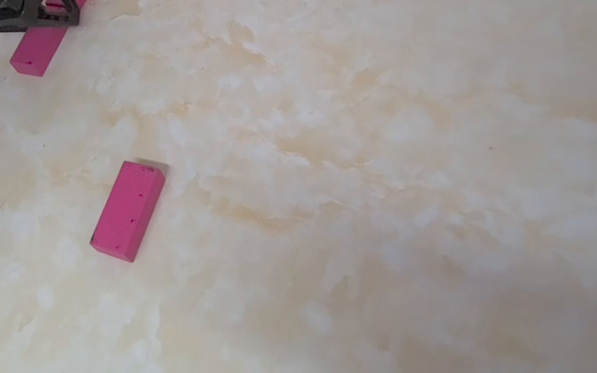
Roughly how far is the spot at pixel (494, 92) from the spot at pixel (420, 234) in the actual scene?
1: 95 mm
2: 61 mm
1

Estimate depth: the spot at pixel (471, 251).
1: 187 mm
2: 291 mm
2

What's the camera's distance to the spot at pixel (581, 193)?
1: 302 mm
2: 139 mm
3: 64 mm
1

How far off is the spot at pixel (203, 210) from whoever took this picture?
1: 310 mm
2: 478 mm
1

How far apart are the spot at pixel (471, 251) and the spot at pixel (259, 170) in real space, point to point?
1: 122 mm
2: 379 mm
3: 667 mm
4: 215 mm
1

What's the camera depth reading for the spot at pixel (494, 92)?
1: 332 mm
2: 541 mm
1

which one is more distant the spot at pixel (49, 38) or the spot at pixel (420, 234)
1: the spot at pixel (420, 234)
2: the spot at pixel (49, 38)
2

